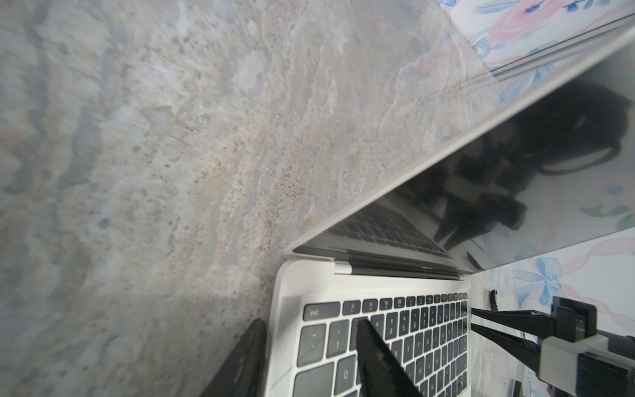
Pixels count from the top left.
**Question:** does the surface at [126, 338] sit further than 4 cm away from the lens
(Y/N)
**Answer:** Y

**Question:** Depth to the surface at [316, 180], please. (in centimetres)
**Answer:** The surface at [316, 180] sits about 12.2 cm away.

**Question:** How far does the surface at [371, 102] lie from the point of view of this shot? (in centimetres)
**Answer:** About 16.5 cm from the camera.

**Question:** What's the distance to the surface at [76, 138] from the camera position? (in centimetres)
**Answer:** Depth: 6.4 cm.

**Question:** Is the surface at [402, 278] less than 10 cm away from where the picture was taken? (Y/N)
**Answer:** N

